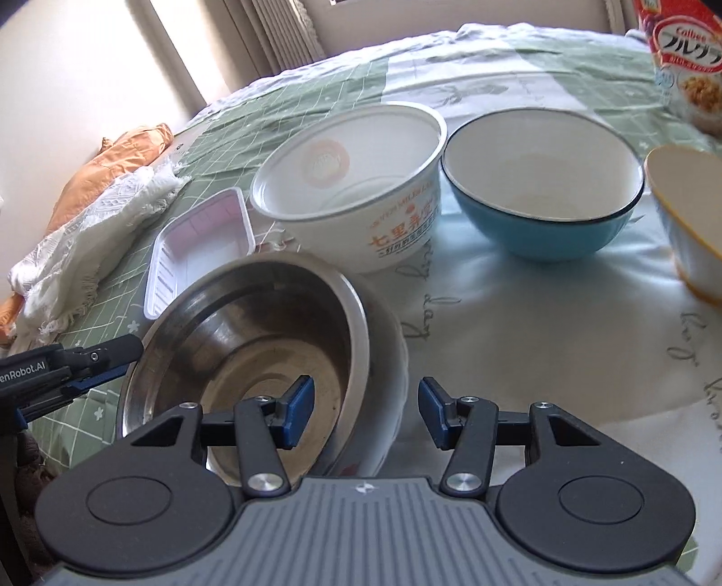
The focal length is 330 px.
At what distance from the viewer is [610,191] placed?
6.78 inches

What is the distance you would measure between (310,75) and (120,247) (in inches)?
32.58

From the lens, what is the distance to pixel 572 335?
0.169m

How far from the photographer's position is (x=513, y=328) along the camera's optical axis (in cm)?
18.6

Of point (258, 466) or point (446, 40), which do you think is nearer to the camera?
point (258, 466)

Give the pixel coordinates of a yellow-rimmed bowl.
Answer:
(690, 216)

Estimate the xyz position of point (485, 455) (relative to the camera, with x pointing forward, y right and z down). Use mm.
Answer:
(64, 26, 33)

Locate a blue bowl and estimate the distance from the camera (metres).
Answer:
(541, 189), 0.232 metres

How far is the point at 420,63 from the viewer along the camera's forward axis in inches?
24.01

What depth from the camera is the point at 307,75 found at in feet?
2.928

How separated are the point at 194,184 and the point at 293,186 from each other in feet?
0.934

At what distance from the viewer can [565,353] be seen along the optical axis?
164 mm

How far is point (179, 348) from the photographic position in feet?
0.567

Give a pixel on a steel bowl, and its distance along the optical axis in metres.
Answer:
[253,347], 0.182 metres

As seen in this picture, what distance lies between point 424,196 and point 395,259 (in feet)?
0.159

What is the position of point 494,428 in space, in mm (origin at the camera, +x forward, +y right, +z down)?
(76, 33, 31)

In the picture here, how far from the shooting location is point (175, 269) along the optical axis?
33.4cm

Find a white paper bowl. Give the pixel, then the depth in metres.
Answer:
(356, 180), 0.297 metres

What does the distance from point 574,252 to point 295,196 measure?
216 mm

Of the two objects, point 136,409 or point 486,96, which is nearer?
point 136,409

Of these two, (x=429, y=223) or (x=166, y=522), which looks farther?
(x=429, y=223)
